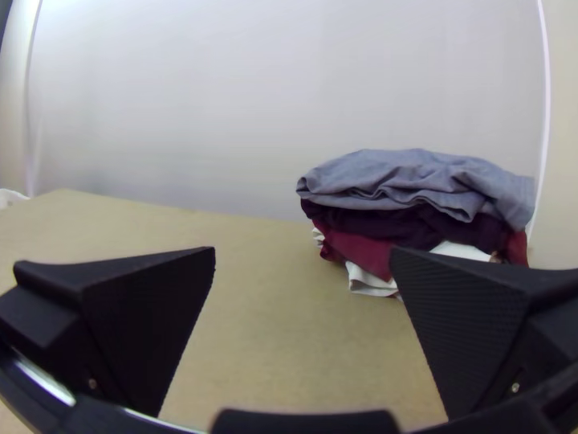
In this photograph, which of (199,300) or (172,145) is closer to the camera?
(199,300)

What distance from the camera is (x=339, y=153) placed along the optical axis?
0.587m

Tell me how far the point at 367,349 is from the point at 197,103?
620mm

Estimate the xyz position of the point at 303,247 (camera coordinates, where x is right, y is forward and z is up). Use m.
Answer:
(0.023, 0.462, -0.052)

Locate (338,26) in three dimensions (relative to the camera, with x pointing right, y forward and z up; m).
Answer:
(0.104, 0.491, 0.414)

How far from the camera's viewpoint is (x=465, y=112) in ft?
1.644

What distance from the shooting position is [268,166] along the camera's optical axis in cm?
62.4

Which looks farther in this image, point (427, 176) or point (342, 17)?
point (342, 17)

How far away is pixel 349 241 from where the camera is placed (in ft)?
1.132

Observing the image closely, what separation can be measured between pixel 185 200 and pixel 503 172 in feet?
2.242

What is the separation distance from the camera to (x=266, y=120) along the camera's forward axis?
1.938 ft

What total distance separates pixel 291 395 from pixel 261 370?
38 mm

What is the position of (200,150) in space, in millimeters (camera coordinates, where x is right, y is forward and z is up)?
(-220, 641, 158)

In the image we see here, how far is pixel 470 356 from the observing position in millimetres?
55

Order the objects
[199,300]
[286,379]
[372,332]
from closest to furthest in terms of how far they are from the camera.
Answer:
[199,300] < [286,379] < [372,332]

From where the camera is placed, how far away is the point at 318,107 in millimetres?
562

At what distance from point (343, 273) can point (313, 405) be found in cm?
22.0

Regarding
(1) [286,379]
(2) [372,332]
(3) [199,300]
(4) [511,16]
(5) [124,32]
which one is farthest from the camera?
(5) [124,32]

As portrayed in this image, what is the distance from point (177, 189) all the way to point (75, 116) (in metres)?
0.516

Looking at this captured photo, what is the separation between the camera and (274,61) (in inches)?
21.42

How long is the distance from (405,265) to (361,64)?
0.555 meters

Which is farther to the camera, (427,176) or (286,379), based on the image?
(427,176)

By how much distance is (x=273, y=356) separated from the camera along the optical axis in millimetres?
238
